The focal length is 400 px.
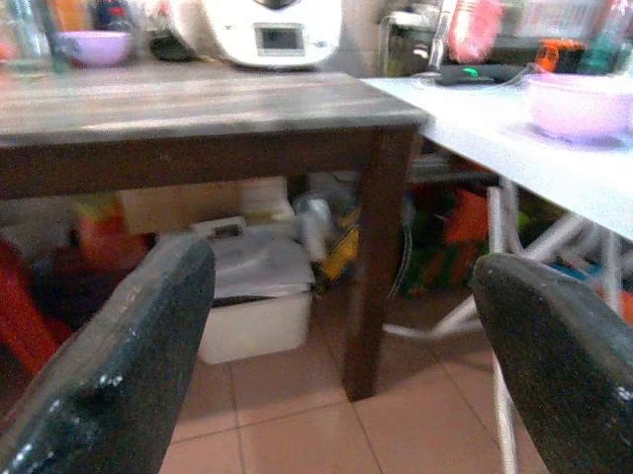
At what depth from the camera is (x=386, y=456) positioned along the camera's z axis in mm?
869

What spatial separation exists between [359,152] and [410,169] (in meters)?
0.096

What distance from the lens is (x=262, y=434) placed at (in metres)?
0.906

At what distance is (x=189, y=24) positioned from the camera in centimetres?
98.3

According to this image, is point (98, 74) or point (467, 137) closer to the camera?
point (467, 137)

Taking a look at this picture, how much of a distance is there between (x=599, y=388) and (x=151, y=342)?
0.071 metres

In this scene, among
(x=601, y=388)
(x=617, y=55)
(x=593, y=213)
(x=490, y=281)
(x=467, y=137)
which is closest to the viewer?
(x=601, y=388)

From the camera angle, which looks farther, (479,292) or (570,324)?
(479,292)

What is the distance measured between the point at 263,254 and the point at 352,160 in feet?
1.548

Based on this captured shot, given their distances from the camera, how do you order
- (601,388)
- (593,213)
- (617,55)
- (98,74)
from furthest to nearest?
(617,55) → (98,74) → (593,213) → (601,388)

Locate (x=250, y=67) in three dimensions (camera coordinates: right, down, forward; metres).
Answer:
(-0.160, -0.377, 0.905)

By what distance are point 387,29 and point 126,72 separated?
0.651 metres

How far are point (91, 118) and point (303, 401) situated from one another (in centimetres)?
76.9

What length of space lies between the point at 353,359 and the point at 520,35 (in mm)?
872

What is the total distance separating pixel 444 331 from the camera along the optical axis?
964mm

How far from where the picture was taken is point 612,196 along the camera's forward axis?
0.378 metres

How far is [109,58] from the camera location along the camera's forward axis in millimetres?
856

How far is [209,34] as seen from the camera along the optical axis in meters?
1.030

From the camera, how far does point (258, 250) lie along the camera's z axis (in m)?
1.043

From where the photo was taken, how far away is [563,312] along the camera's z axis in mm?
71

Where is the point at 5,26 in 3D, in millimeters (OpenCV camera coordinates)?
(-526, -347, 667)

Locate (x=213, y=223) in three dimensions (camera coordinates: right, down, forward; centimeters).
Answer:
(-28.6, -2.9, 106.0)

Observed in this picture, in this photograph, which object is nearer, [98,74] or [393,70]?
[98,74]
